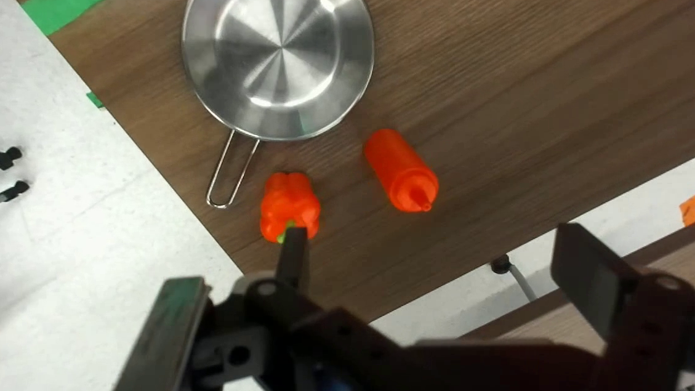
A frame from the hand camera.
From where the camera is, is point (357, 356) the more distant one compared to point (380, 134)? no
How far apart are point (357, 356) and point (380, 134) in real space, point to point? Roughly is fine. Approximately 0.31 m.
Who's closer to the camera, point (548, 174) or point (144, 275)? Point (548, 174) is closest.
